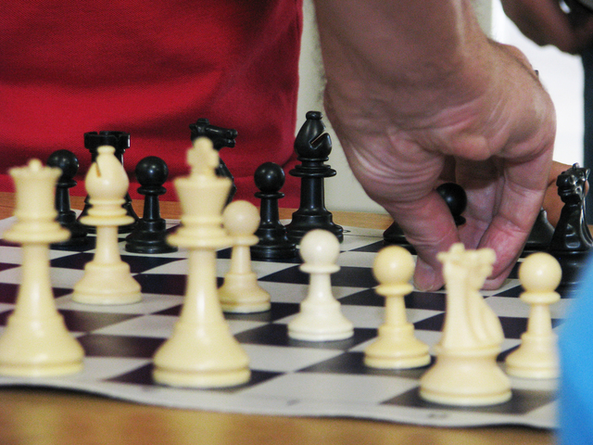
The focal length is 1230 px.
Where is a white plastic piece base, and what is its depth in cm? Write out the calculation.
Pixel: (201, 358)
Edge pixels: (154, 357), (248, 359)
Apparent size = sqrt((248 - 154)^2 + (359 - 357)^2) = 94 px
Actual size ≈ 3.4 cm
Distance = focal length * actual size / apparent size = 1230 * 3.4 / 94 = 44.5 cm
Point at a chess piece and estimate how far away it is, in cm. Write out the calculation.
Pixel: (201, 304)
Edge pixels: (201, 386), (203, 137)
Apparent size = sqrt((203 - 201)^2 + (386 - 137)^2) = 249 px
Actual size ≈ 9.1 cm
Distance = focal length * actual size / apparent size = 1230 * 9.1 / 249 = 45.0 cm
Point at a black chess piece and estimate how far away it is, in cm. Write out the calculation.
Pixel: (312, 180)
Edge pixels: (297, 243), (313, 111)
Apparent size = sqrt((313 - 297)^2 + (243 - 111)^2) = 133 px
Actual size ≈ 8.2 cm
Distance = focal length * actual size / apparent size = 1230 * 8.2 / 133 = 75.8 cm
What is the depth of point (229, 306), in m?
0.56
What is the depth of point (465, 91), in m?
0.54
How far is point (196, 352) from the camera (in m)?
0.45
